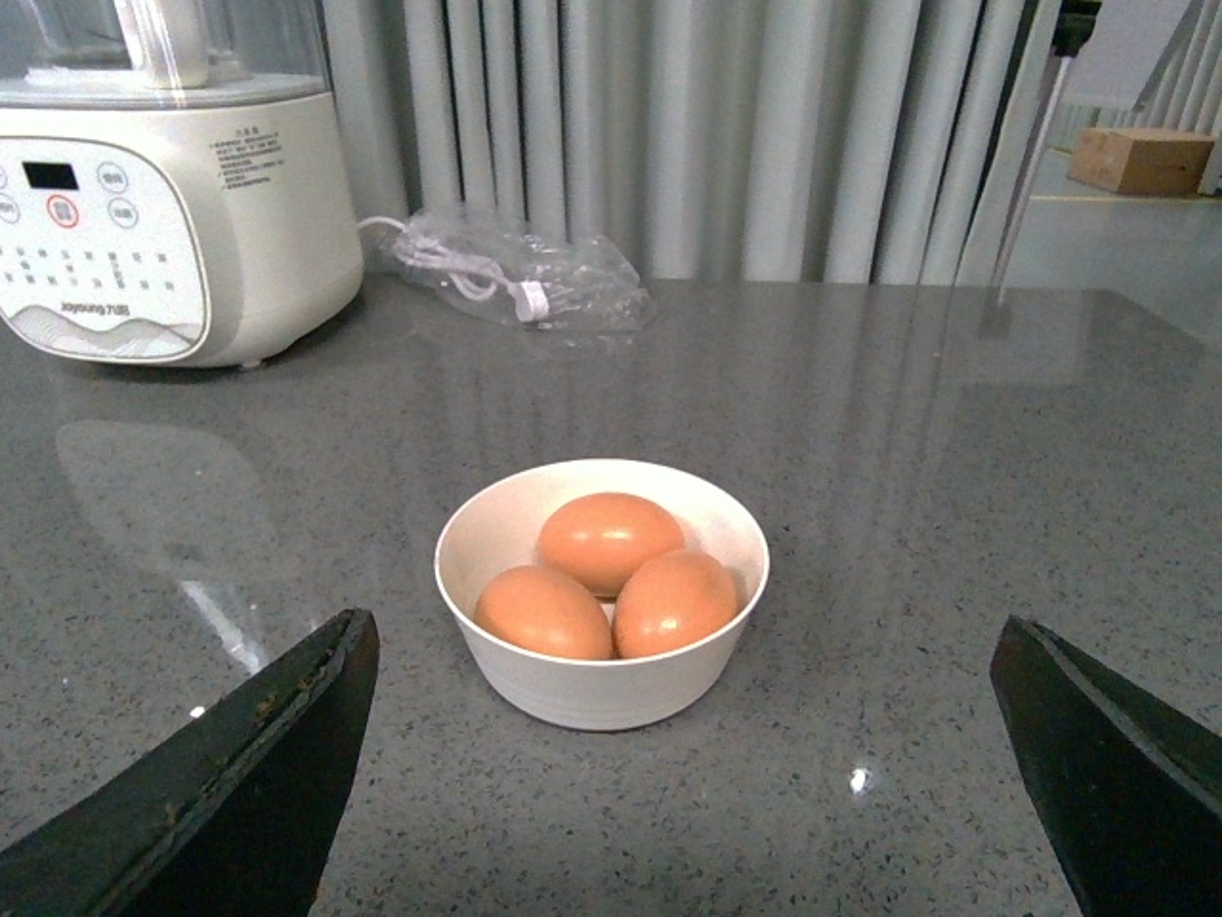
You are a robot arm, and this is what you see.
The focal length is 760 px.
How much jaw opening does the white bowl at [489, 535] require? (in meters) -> My estimate is 0.111 meters.
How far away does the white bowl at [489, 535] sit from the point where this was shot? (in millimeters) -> Depth: 298 millimeters.
